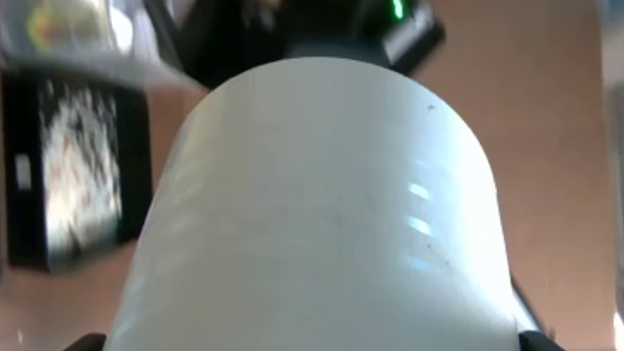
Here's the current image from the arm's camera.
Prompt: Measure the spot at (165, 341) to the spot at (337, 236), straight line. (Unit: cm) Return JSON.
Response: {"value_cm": 2.6}

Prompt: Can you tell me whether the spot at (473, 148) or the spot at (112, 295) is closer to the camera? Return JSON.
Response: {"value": "spot at (473, 148)"}

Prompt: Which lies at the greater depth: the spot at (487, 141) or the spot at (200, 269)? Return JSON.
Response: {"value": "spot at (487, 141)"}

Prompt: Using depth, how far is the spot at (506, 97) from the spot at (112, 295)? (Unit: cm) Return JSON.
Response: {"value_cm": 69.1}

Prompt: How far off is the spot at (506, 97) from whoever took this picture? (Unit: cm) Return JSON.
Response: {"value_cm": 94.8}

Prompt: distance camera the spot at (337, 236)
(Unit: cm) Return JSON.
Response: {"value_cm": 7.6}

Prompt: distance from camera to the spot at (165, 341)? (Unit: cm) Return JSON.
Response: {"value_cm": 7.1}

